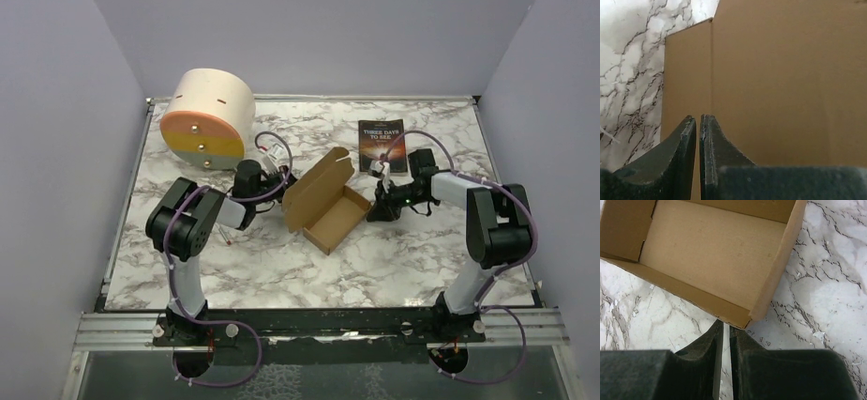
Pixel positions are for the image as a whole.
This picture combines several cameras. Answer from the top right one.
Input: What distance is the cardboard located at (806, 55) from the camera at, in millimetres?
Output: 124 millimetres.
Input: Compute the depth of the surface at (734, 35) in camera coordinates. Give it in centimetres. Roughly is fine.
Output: Roughly 17 centimetres.
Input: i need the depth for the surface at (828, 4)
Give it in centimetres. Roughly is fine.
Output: 12 centimetres, roughly.
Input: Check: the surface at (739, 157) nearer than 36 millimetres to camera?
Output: no
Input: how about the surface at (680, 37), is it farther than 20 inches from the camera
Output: no
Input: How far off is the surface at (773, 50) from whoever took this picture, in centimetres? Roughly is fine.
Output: Roughly 14 centimetres from the viewpoint.
